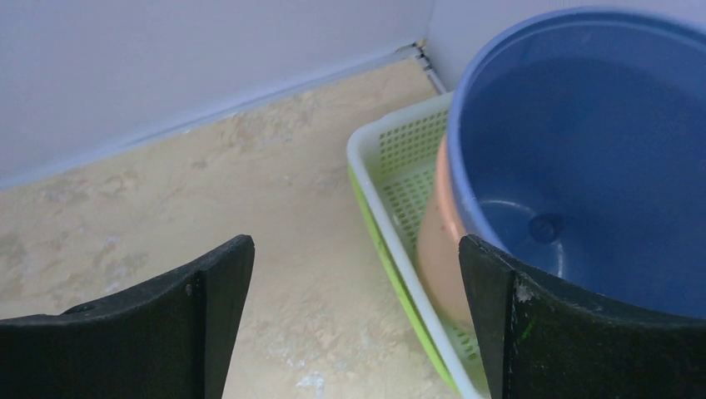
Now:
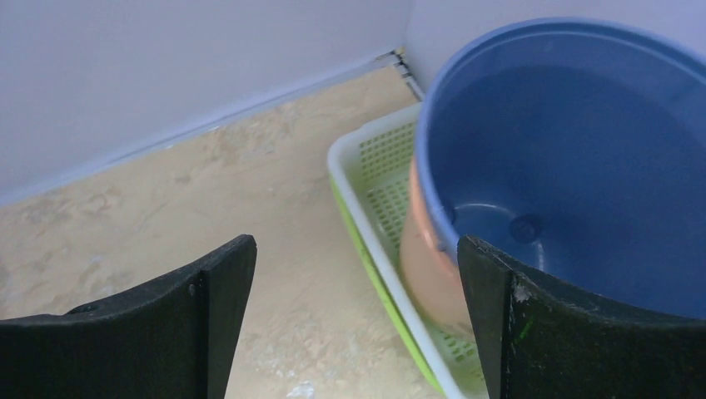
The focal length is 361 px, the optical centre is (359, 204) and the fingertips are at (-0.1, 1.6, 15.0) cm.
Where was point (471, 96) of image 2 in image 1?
[502, 86]
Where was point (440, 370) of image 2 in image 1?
[454, 367]
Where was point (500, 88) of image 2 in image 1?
[532, 80]
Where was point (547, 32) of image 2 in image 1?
[585, 22]
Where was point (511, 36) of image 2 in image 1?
[547, 26]
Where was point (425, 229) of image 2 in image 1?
[451, 221]
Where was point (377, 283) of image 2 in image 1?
[393, 276]
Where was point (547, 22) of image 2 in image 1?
[585, 11]
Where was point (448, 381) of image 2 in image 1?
[462, 379]
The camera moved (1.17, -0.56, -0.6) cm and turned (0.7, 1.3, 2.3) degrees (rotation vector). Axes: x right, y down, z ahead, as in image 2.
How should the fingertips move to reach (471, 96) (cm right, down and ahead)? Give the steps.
In image 1: (502, 86)
Lens distortion: small
With the camera's turn undone = (502, 86) rotated by (-0.7, -1.3, -2.3) degrees = (487, 86)
Shift in x = 487 - 471 = 16 px
Pixels from centre = 487 - 359 = 128 px
Depth = (focal length * move right - pixels from centre * move ahead) / shift = (361 * 1.17 - 128 * (-0.6)) / 16 = (422.37 - (-76.8)) / 16 = 499.17 / 16 = 31.2 cm
Right of the camera = (x - centre x) * depth / focal length = (471 - 359) * 31.2 / 361 = 9.7 cm
Down from the camera = (y - centre y) * depth / focal length = (96 - 204) * 31.2 / 361 = -9.3 cm
From the fingertips = (right, down, depth) - fingertips = (9.7, -9.3, 31.2) - (-0.1, 1.6, 15.0) = (9.8, -10.9, 16.2) cm
Would the fingertips close on that exact spot? no
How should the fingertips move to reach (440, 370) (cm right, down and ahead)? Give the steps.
In image 1: (454, 367)
Lens distortion: small, but the point shifts too little to triangulate reliably
Estimated depth: about 34.8 cm
Right of the camera: about 7.8 cm
Down from the camera: about 16.2 cm
From the fingertips = (right, down, depth) - fingertips = (7.8, 16.2, 34.8) - (-0.1, 1.6, 15.0) = (7.9, 14.6, 19.8) cm
Would the fingertips close on that exact spot? no
